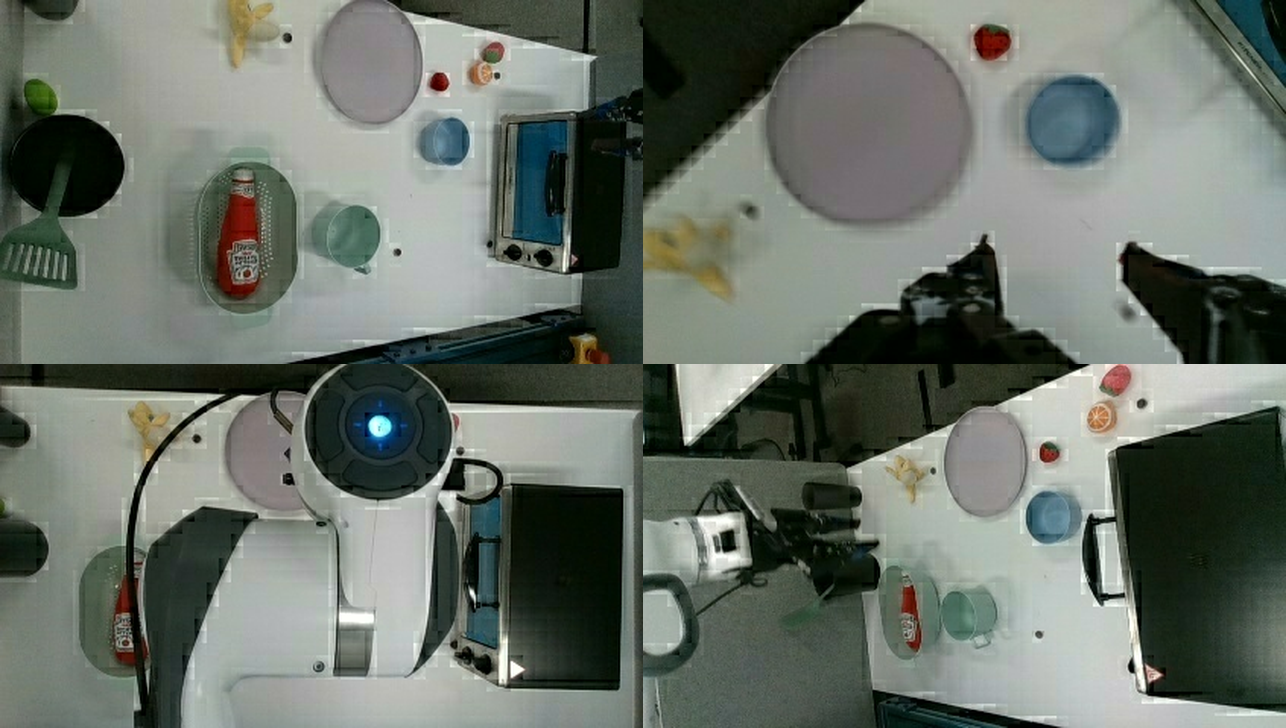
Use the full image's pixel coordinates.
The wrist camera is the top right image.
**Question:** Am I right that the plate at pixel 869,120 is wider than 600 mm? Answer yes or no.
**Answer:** no

